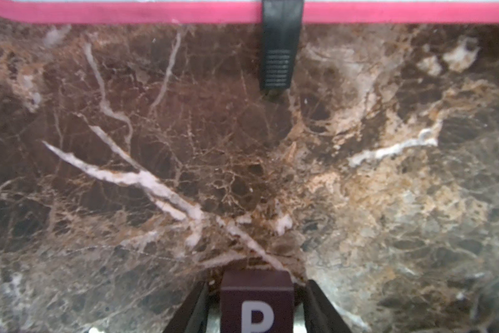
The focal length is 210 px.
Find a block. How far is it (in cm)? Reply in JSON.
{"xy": [255, 293], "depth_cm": 8.3}
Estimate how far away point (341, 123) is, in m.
0.097
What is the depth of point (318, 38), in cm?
9.6
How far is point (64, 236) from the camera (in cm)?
9.7
